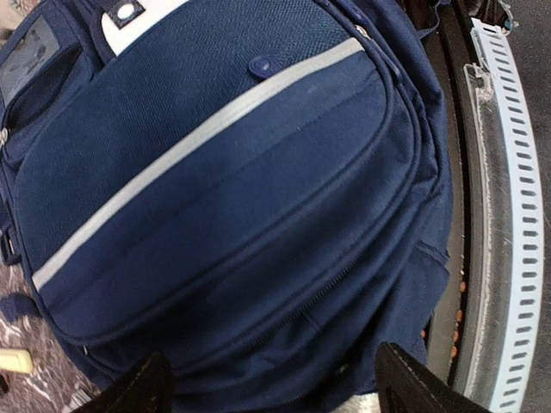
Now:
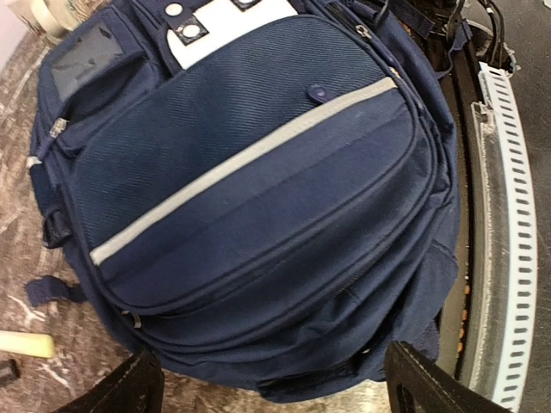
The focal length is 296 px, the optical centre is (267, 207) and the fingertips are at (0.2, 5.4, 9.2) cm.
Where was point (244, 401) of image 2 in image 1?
out of view
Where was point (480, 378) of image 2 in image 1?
[476, 386]
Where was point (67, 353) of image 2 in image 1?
[44, 367]
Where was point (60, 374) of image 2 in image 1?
[42, 388]
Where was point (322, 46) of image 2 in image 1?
[269, 7]
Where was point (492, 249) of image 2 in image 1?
[491, 239]
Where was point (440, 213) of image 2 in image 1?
[425, 209]
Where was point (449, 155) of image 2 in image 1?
[437, 133]
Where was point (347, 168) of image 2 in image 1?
[298, 161]
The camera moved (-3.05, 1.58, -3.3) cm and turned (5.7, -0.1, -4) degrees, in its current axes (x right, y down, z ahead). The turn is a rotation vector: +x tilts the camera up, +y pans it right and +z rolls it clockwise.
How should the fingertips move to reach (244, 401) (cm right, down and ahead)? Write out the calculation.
Same point in image 1: out of view, so can't triangulate
Estimated depth ≈ 19.5 cm
Right of the camera ≈ -1.8 cm
Down from the camera ≈ 15.0 cm
From the fingertips = (right, down, depth) − fingertips = (-1.8, 15.0, 19.5) − (0.2, 5.4, 9.2) = (-2.0, 9.6, 10.3) cm
Between the fingers? no
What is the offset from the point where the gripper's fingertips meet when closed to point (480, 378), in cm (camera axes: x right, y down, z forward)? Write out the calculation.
Same point in image 1: (476, 386)
Lens distortion: too large to triangulate
Estimated depth ≈ 17.3 cm
Right of the camera ≈ 17.8 cm
Down from the camera ≈ 14.3 cm
From the fingertips = (right, down, depth) − fingertips = (17.8, 14.3, 17.3) − (0.2, 5.4, 9.2) = (17.6, 8.9, 8.1) cm
Between the fingers? no
